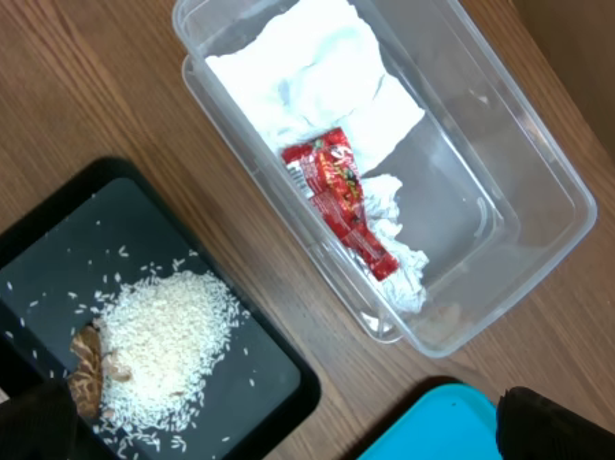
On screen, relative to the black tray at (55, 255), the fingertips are lower.
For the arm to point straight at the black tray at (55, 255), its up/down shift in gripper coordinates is 9.9 centimeters down.
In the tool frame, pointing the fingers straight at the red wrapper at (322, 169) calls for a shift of 2.7 centimeters to the right and 3.3 centimeters down.
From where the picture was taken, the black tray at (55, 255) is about 37.7 centimeters away.
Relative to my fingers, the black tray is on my left.
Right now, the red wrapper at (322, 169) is 30.0 centimeters from the gripper tips.
